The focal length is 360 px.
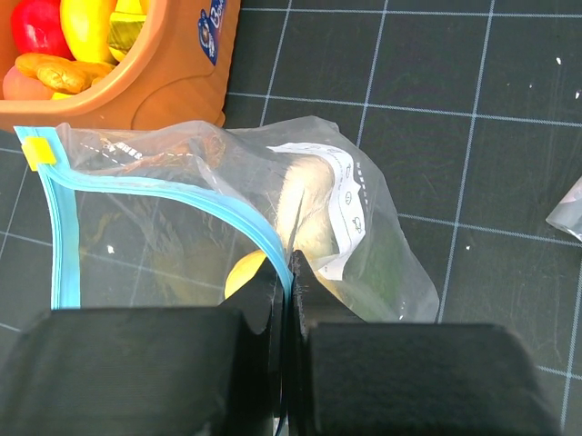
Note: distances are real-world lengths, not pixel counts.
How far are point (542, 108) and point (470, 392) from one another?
0.385 meters

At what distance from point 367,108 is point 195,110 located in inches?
6.80

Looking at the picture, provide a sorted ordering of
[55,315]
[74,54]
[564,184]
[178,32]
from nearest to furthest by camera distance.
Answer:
[55,315] → [178,32] → [564,184] → [74,54]

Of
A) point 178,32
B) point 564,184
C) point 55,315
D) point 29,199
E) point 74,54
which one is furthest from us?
point 29,199

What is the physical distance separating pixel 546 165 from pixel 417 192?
0.374ft

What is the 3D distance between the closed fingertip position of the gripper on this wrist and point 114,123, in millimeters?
217

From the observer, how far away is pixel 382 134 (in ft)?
1.175

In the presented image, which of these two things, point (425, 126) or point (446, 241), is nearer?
point (446, 241)

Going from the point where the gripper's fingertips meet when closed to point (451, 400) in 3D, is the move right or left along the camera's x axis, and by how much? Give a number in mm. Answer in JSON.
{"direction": "right", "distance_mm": 16}

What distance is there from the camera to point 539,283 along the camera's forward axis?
30.5 cm

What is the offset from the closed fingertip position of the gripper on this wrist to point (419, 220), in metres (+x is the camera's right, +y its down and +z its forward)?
(0.123, -0.015, 0.188)

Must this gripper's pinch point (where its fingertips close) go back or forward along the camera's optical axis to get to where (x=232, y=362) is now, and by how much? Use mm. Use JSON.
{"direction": "back", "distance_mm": 114}

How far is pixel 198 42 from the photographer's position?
30.6 centimetres

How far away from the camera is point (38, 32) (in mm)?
370

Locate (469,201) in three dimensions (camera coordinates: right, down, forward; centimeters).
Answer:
(16.5, -1.5, 32.9)

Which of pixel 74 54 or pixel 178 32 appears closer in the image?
pixel 178 32

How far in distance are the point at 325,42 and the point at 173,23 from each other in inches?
7.26

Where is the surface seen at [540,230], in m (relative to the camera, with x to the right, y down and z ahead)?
(0.219, 0.011, 0.311)

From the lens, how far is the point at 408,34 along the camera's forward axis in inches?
14.50

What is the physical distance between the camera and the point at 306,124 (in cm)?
37.2

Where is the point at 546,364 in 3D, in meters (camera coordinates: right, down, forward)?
(0.212, 0.123, 0.295)

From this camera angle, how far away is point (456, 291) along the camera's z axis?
320 mm

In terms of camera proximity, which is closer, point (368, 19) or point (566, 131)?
point (566, 131)

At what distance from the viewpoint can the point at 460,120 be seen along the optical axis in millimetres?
342

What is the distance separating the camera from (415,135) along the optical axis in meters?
0.350

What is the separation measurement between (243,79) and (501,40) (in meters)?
0.269

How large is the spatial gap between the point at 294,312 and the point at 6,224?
1.724 feet
